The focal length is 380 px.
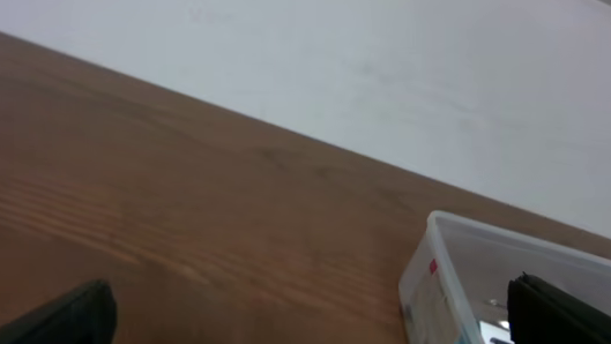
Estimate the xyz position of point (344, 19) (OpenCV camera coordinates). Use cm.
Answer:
(5.7, -22.1, 53.4)

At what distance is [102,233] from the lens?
1.149 feet

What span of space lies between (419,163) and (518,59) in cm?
22.5

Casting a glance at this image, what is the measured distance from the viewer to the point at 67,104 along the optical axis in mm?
497

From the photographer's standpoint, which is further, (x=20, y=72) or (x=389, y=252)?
(x=20, y=72)

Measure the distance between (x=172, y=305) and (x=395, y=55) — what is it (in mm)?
446

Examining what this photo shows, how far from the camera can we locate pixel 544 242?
0.40m

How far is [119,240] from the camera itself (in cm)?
35.1

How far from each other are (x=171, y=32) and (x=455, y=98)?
1.482 feet

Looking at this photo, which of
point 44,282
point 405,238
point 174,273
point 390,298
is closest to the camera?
point 44,282

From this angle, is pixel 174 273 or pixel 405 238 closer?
pixel 174 273

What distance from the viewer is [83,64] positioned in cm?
60.2

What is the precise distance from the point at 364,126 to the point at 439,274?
1.141ft

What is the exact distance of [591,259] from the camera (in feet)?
1.34

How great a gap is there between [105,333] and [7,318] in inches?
9.77

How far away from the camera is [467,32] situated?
1.734 ft

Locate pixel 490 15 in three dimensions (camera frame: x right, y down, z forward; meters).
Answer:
(0.264, -0.224, 0.513)

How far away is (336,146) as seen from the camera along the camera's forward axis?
2.126 ft

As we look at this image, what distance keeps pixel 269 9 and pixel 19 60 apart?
1.186 feet

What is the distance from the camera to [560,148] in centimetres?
62.0

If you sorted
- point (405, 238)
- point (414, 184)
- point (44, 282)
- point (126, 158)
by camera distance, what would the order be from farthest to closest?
point (414, 184) > point (405, 238) > point (126, 158) > point (44, 282)

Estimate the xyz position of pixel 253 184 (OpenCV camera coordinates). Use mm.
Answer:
(-66, 15, 487)

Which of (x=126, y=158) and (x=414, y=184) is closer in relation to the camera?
(x=126, y=158)
